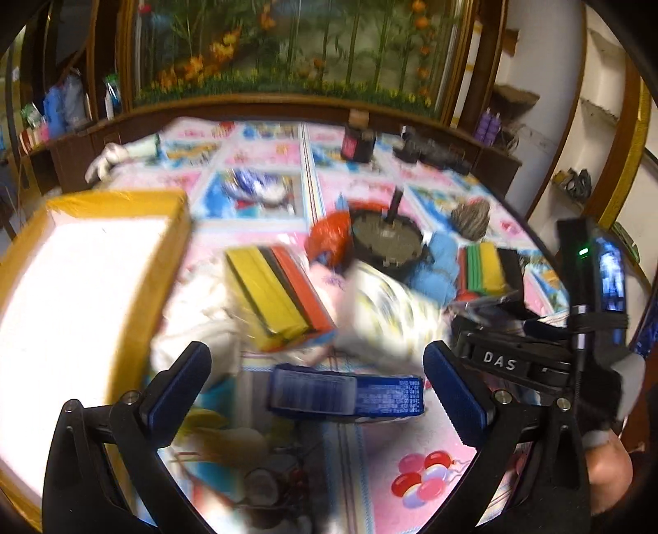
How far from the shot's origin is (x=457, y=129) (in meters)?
1.20

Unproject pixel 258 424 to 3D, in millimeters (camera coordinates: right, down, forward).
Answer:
(-35, 94, 131)

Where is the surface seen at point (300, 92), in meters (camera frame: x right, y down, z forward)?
(-0.082, -0.915, 1.078)

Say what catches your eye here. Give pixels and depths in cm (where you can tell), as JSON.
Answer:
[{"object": "yellow box", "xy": [82, 279]}, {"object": "tissue pack", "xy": [391, 313], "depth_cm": 13.7}, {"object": "blue pack", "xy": [346, 396], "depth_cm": 9.9}, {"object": "sponge pack", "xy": [279, 295], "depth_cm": 14.5}, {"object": "white cloth", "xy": [201, 309], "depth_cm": 14.3}]

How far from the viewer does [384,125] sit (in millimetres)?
1160

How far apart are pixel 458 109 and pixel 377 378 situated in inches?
69.02

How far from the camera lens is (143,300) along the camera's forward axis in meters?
0.14

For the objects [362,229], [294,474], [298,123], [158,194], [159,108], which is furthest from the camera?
[159,108]

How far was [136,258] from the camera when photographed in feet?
0.65

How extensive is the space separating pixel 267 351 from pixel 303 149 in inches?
16.05

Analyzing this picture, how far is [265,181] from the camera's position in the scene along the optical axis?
28.1 centimetres

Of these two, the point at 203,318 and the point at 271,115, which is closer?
the point at 203,318

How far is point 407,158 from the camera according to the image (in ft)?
1.50

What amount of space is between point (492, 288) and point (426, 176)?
32.3cm

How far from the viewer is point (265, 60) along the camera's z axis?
0.94m

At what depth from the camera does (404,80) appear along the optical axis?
3.483ft

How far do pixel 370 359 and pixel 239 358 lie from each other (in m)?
0.09
